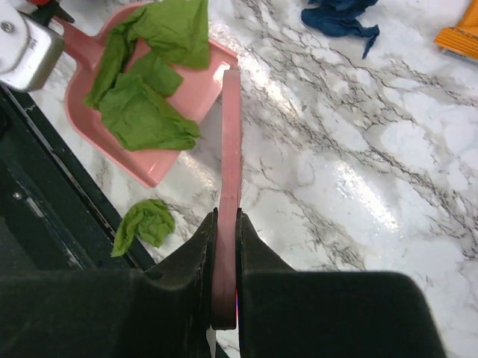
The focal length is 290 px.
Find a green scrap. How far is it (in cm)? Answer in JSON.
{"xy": [148, 219], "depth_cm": 37.4}
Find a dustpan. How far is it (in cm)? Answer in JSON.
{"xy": [195, 97], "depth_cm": 28.1}
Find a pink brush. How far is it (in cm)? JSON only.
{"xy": [228, 223], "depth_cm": 12.7}
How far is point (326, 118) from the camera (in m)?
0.338
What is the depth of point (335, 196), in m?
0.342
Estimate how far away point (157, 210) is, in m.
0.377
